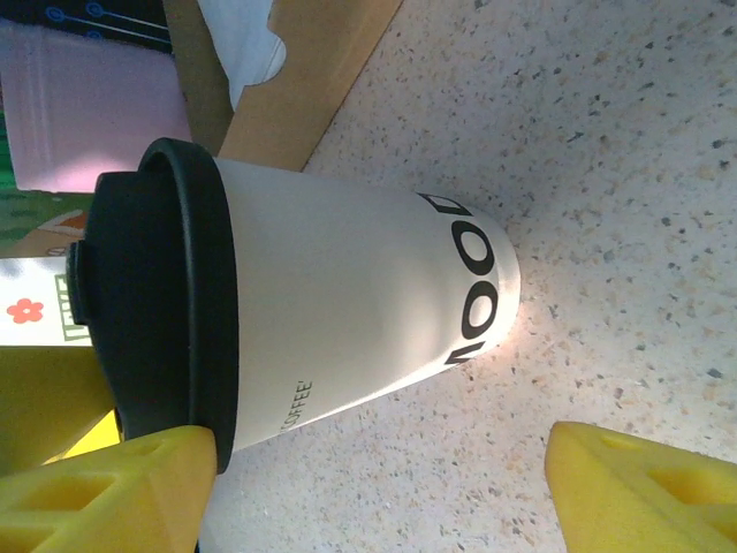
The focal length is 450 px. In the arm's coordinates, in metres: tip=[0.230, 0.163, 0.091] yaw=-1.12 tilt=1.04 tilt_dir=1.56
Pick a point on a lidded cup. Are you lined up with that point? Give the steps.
Lidded cup: pixel (346, 323)
Going straight down, the gripper lands at: (598, 383)
Gap right in the picture: about -0.014 m
Gap up in the picture: about 0.024 m
Picture right, in the arm's axes = (cos(yaw), sin(yaw)) = (cos(-1.12), sin(-1.12)) = (0.436, -0.900)
Picture up, in the arm's axes = (-sin(yaw), cos(yaw)) = (0.900, 0.436)
Move = gap right * picture right + gap up * picture up = -0.014 * (0.436, -0.900) + 0.024 * (0.900, 0.436) = (0.015, 0.023) m
Target = tip + move = (0.230, 0.163) + (0.015, 0.023) = (0.245, 0.186) m
Length of the move = sqrt(0.015^2 + 0.023^2) = 0.027 m
Lined up (within 0.02 m)? 0.027 >= 0.02, so no
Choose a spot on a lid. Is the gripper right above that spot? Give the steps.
Lid: pixel (161, 300)
Going straight down, the gripper lands at: (598, 383)
Gap right in the picture: about -0.023 m
Gap up in the picture: about 0.031 m
Picture right, in the arm's axes = (cos(yaw), sin(yaw)) = (cos(-1.12), sin(-1.12)) = (0.436, -0.900)
Picture up, in the arm's axes = (-sin(yaw), cos(yaw)) = (0.900, 0.436)
Move = gap right * picture right + gap up * picture up = -0.023 * (0.436, -0.900) + 0.031 * (0.900, 0.436) = (0.018, 0.034) m
Target = tip + move = (0.230, 0.163) + (0.018, 0.034) = (0.248, 0.197) m
Length of the move = sqrt(0.018^2 + 0.034^2) = 0.038 m
Lined up (within 0.02 m)? 0.038 >= 0.02, so no
